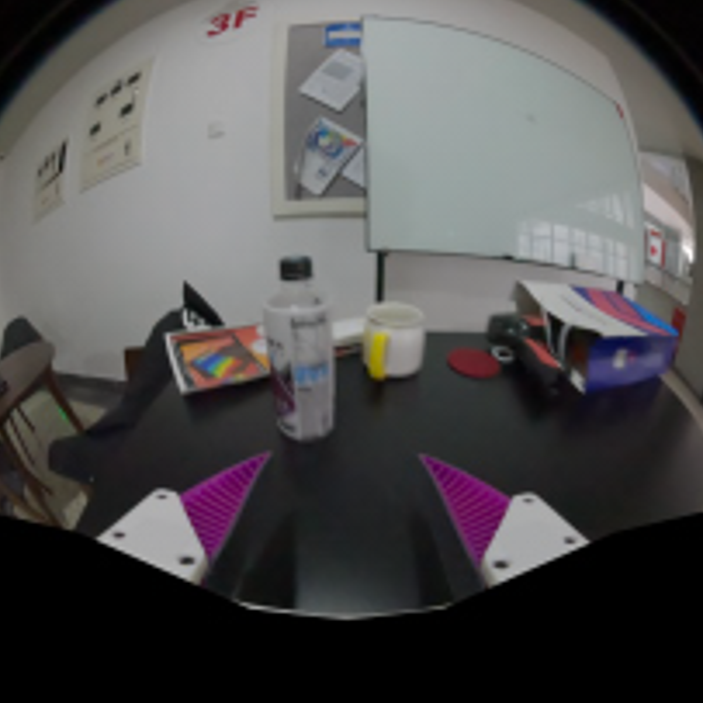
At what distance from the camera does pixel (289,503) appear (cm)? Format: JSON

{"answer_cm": 24}

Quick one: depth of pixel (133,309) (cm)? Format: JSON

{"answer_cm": 133}

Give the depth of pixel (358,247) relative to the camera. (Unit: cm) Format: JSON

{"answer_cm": 119}

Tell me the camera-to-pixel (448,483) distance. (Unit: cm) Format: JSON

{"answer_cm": 12}

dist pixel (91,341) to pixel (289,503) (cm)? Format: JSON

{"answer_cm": 202}

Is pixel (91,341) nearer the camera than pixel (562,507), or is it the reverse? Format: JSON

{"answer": "pixel (562,507)"}

